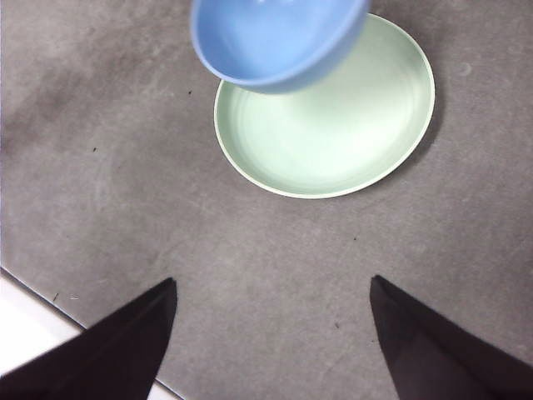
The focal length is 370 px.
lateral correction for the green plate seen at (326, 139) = right
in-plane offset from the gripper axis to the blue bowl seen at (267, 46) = left: 0.2 in / up: 3.0 in
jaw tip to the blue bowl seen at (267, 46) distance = 9.7 in
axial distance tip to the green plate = 9.6 in
